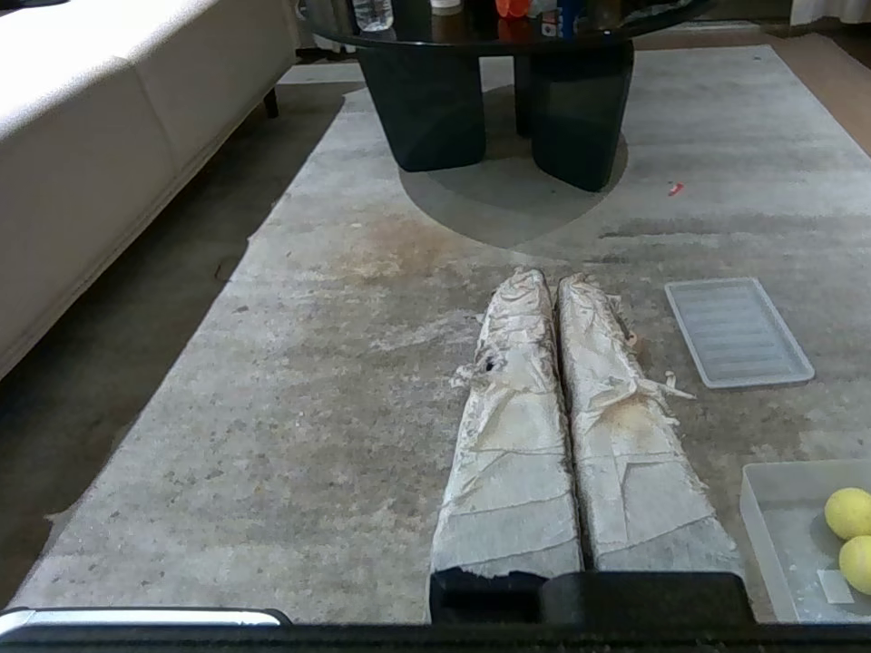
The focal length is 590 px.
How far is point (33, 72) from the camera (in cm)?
102.7
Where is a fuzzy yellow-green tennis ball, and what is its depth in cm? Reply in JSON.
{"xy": [856, 518], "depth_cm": 72.1}
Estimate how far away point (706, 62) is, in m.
2.114
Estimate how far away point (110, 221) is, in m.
1.080
